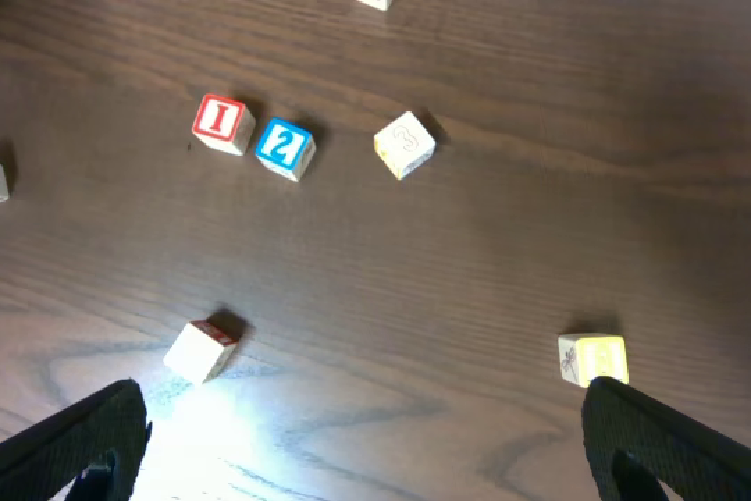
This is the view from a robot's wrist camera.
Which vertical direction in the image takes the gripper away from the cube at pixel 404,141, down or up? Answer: Down
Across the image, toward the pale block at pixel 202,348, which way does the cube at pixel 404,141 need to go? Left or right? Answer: Left
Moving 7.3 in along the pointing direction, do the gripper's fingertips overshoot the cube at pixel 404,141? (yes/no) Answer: No
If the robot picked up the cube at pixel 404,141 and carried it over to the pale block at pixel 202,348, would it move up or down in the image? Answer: Down
